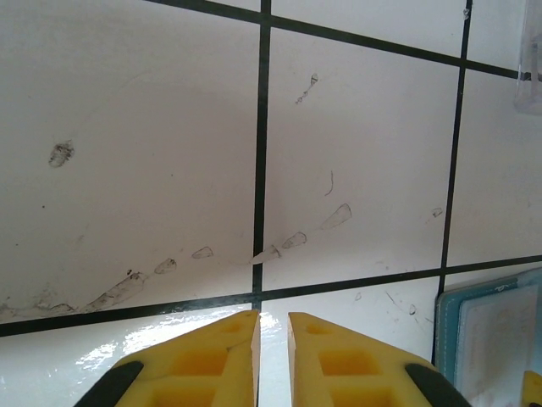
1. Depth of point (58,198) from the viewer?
approx. 3.9 in
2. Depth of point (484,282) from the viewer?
approx. 7.1 in
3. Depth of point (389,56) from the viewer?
approx. 5.4 in
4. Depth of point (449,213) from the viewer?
approx. 6.4 in
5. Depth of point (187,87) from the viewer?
approx. 4.3 in
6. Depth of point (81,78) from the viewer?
approx. 3.8 in
